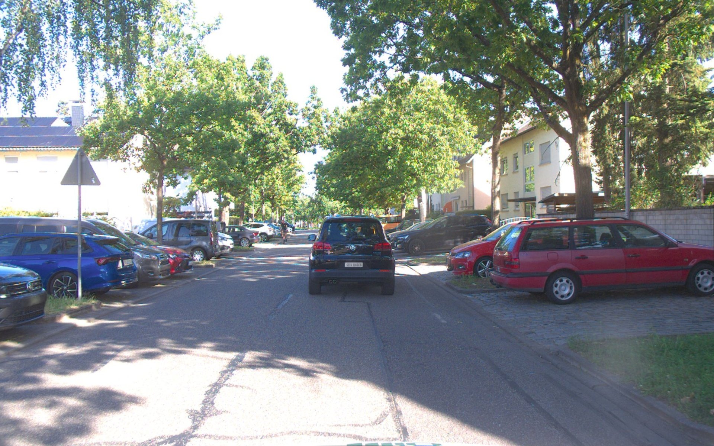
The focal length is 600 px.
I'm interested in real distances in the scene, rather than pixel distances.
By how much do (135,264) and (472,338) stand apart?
8.76 m

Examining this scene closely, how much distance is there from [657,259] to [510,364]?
554 cm

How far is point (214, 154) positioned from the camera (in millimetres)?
23627

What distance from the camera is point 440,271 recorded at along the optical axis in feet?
62.9

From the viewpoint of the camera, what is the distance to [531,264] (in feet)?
35.7

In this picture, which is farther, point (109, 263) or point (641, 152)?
point (641, 152)

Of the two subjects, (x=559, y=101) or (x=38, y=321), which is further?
(x=559, y=101)

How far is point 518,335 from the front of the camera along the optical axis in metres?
8.73

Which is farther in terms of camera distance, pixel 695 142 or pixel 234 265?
pixel 234 265

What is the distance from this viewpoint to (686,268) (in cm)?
1090

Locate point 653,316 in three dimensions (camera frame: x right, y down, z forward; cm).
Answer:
(455, 145, 938)

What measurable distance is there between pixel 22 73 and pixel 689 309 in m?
13.4

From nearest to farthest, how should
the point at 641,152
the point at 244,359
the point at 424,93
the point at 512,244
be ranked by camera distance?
the point at 244,359 < the point at 512,244 < the point at 641,152 < the point at 424,93

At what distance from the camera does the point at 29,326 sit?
8.83m

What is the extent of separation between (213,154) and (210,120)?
153 cm

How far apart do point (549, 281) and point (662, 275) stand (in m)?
2.06

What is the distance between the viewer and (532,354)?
7.53 metres

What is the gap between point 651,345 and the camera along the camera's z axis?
22.4 feet

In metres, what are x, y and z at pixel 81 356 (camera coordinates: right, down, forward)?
(-3.84, 1.78, 8.20)

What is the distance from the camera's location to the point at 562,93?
50.3 ft

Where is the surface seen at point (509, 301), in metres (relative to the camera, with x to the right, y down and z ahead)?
(2.88, 1.55, 11.80)

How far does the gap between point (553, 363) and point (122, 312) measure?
889cm

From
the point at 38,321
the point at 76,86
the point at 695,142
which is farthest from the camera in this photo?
the point at 695,142
